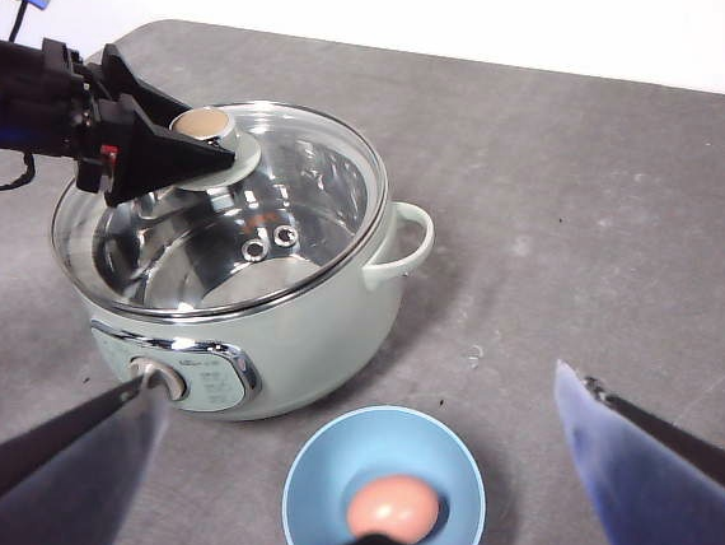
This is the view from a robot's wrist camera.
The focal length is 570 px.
Could you tell me how long the egg is in the real world (centimetres)? Reply in plain English. -> It's 5.5 cm long.
Planning a pinch grasp: is the egg narrower than the 2 cm finger gap? (Y/N) -> N
